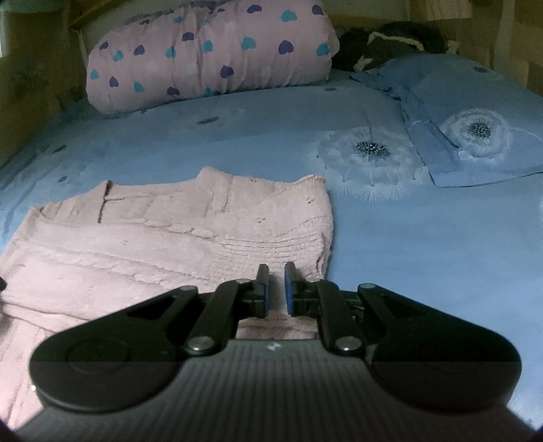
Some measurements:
Depth estimate for the point at (250,130), please. Give it in centimeters. Return JSON.
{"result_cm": 44}
So how far away from us is the point at (178,104) in this picture? Give it in centimeters. Return JSON.
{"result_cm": 69}
Give me the depth of the point at (108,276). Give it in centimeters. Return JSON.
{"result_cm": 17}
Guess how far the point at (345,147) is from the lens. Give it in centimeters. Return JSON.
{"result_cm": 33}
For this image, determine the depth of the point at (296,305). Give it in centimeters. Return JSON.
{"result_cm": 10}
Is the distance from the camera to the point at (162,203) greater than the distance to the point at (101,69)? Return JSON.
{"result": false}
Distance of the point at (101,69) relative to the point at (296,305)? Give it in centimeters. Return JSON.
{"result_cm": 96}
